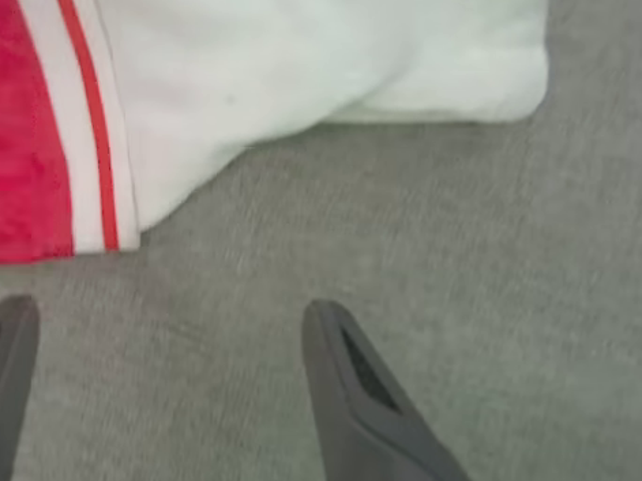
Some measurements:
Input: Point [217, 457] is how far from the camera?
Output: Around 16 centimetres.
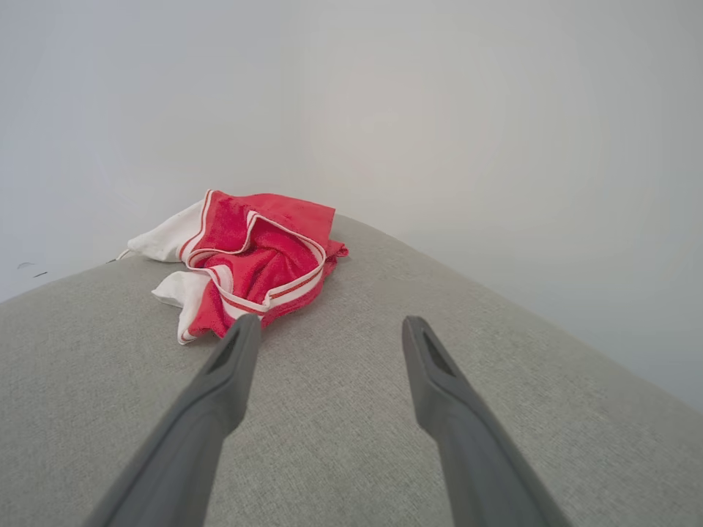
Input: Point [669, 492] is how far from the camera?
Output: Around 22 centimetres.
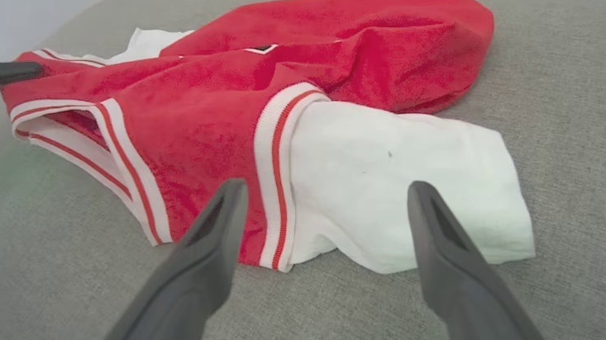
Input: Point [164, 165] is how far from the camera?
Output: Around 23 centimetres.
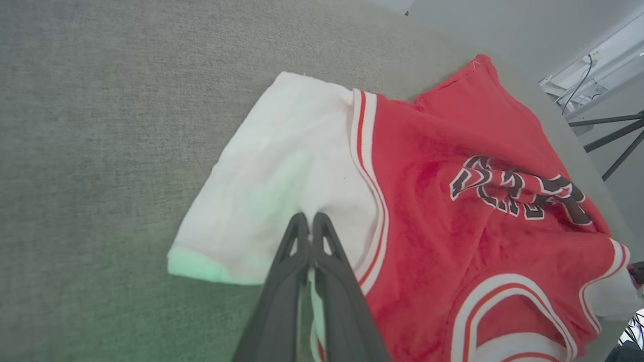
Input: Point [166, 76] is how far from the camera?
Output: Around 14 centimetres.
